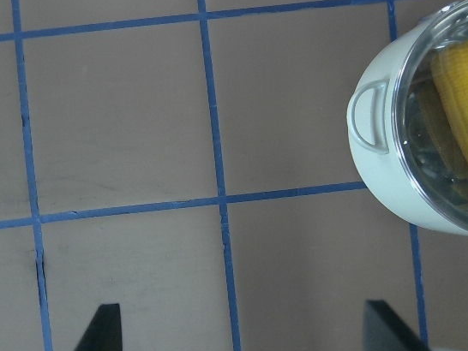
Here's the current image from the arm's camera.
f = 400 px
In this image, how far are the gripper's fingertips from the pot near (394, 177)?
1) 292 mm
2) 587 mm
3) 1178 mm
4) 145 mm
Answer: 1) 292 mm
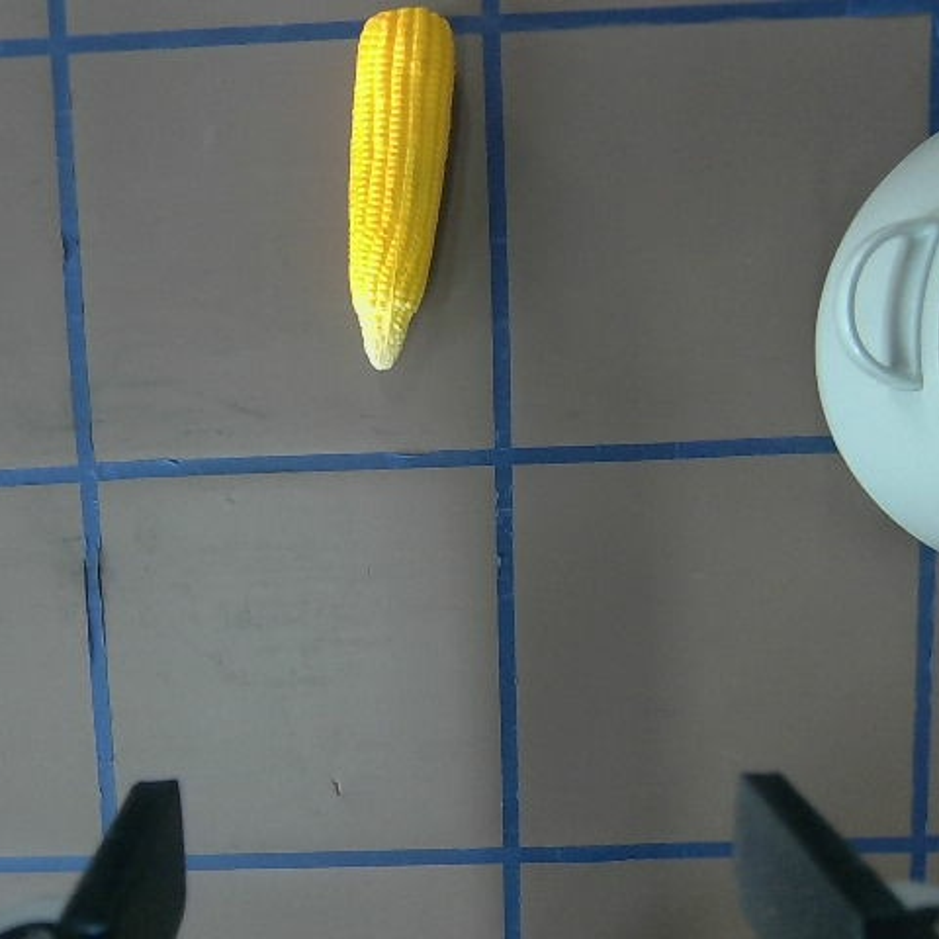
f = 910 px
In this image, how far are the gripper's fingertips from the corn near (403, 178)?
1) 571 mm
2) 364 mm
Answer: 2) 364 mm
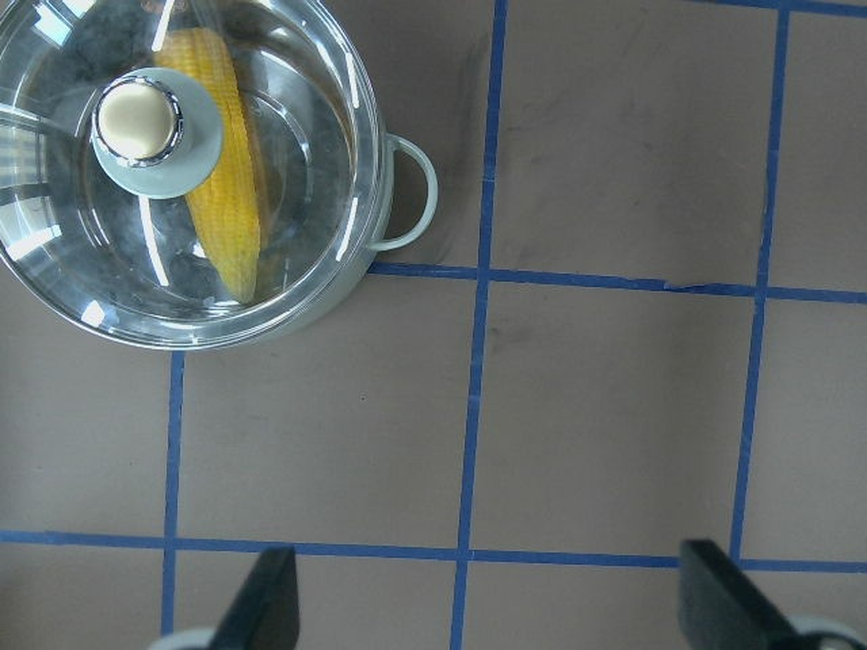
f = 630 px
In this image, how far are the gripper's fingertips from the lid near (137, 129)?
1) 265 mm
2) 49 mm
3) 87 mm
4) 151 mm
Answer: 1) 265 mm
